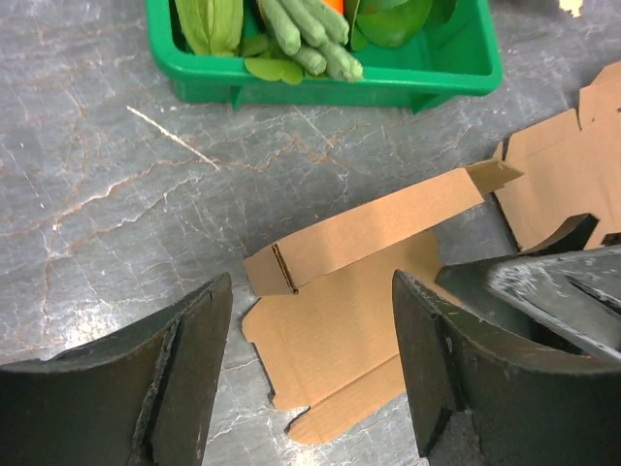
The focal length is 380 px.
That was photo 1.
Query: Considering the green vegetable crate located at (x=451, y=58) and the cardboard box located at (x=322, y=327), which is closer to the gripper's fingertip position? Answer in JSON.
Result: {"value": "cardboard box"}
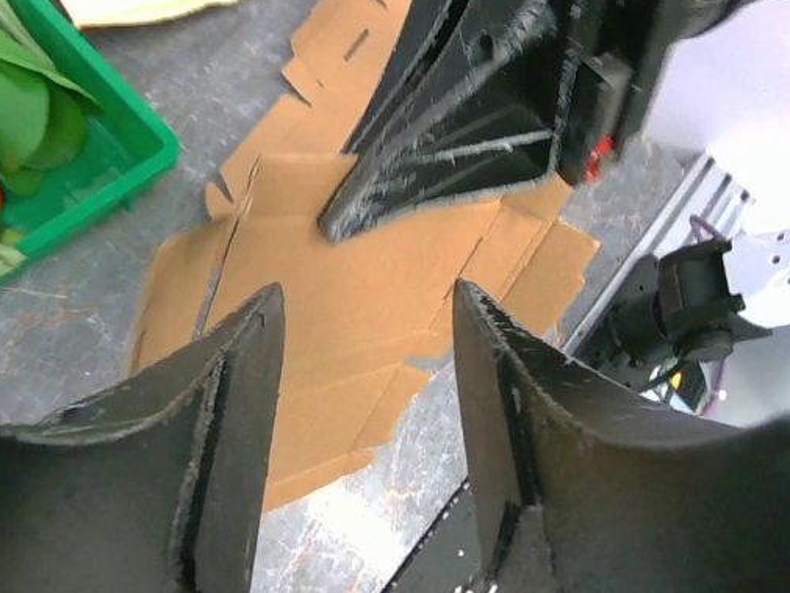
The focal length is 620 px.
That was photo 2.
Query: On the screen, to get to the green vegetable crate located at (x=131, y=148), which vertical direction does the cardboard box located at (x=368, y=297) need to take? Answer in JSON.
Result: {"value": "up"}
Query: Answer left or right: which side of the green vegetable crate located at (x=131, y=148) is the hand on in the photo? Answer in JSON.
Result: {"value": "right"}
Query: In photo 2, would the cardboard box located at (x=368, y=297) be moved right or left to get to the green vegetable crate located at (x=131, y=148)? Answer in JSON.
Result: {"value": "left"}
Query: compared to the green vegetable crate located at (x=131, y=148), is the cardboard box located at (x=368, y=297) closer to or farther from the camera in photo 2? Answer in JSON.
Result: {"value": "closer"}
